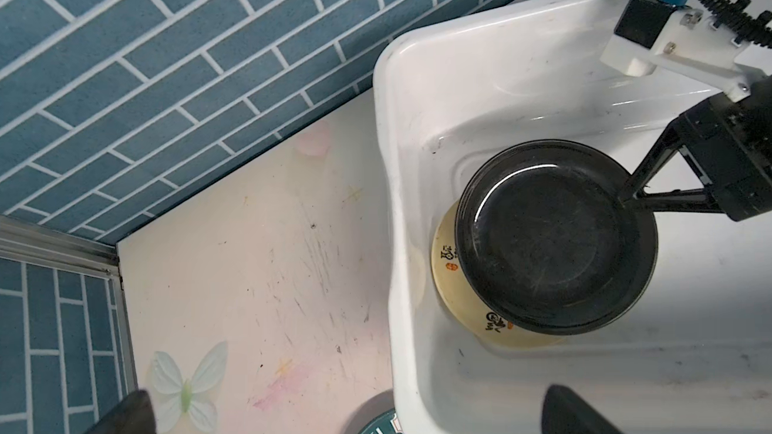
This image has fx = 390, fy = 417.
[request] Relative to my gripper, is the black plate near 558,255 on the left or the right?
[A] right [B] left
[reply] A
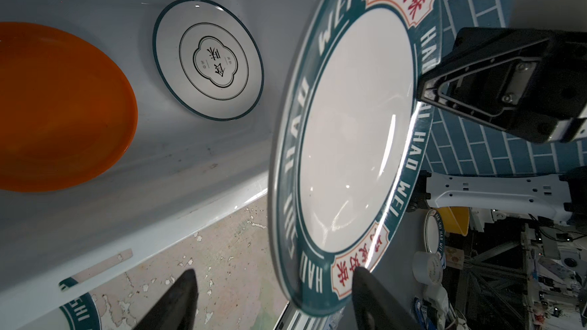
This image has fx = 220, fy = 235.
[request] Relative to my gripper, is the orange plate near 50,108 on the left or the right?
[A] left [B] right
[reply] A
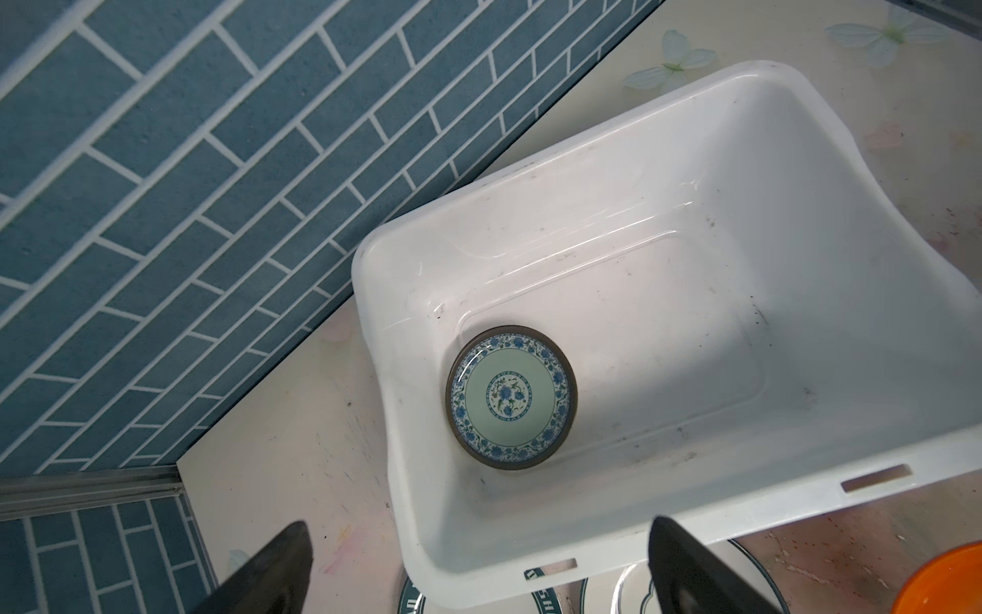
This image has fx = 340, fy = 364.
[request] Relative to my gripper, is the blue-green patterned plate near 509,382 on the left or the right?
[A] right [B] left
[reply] A
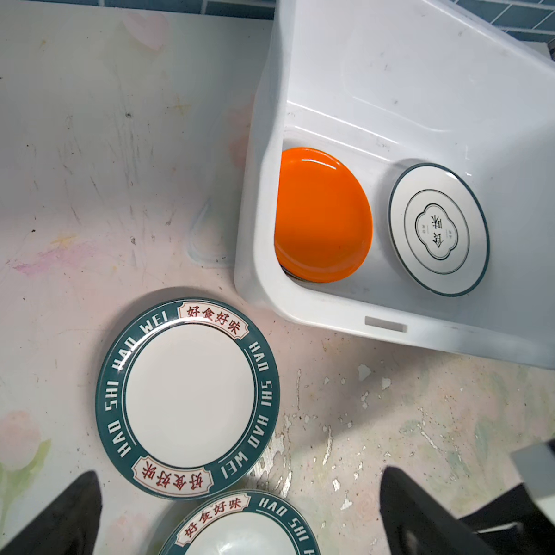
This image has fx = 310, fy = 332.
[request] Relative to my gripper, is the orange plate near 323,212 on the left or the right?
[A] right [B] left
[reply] A
